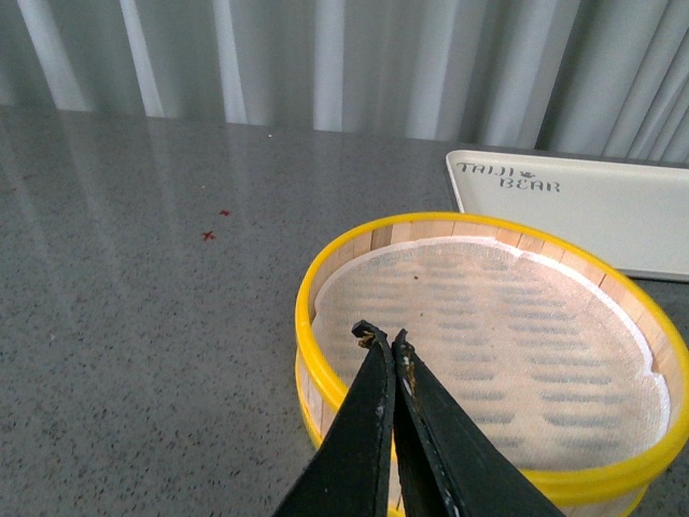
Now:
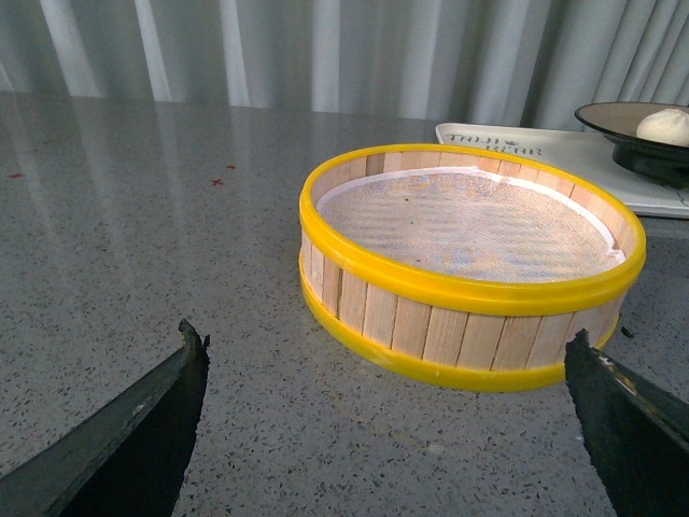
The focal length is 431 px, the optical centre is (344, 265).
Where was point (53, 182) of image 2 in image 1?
[30, 236]
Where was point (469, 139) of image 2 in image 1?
[482, 169]
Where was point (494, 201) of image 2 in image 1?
[513, 279]
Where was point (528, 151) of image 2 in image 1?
[545, 186]
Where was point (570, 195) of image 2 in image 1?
[599, 284]
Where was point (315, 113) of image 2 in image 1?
[317, 133]
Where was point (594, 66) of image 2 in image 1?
[618, 89]
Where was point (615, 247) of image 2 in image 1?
[653, 366]
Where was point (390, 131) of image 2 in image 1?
[396, 158]
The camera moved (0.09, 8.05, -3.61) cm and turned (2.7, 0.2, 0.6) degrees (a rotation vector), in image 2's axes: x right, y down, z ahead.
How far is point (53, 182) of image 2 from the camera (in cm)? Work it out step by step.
In image 1: (30, 236)
Lens distortion: small
With the camera's turn undone = (30, 236) rotated by (-2.7, -0.2, -0.6) degrees = (28, 260)
Parallax in y = 260 - 182 = 78 px
Pixels from centre = 260 - 265 = -5 px
Depth = (focal length * move down - pixels from centre * move ahead) / parallax = (431 * 8.05 - (-5) * (-3.61)) / 78 = (3469.55 - 18.05) / 78 = 3451.5 / 78 = 44.2 cm
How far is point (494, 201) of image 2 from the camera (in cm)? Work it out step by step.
In image 1: (513, 279)
Lens distortion: small
With the camera's turn undone = (513, 279) rotated by (-2.7, -0.2, -0.6) degrees = (512, 298)
Parallax in y = 298 - 201 = 97 px
Pixels from centre = 298 - 265 = 33 px
Depth = (focal length * move down - pixels from centre * move ahead) / parallax = (431 * 8.05 - 33 * (-3.61)) / 97 = (3469.55 - (-119.13)) / 97 = 3588.68 / 97 = 37.0 cm
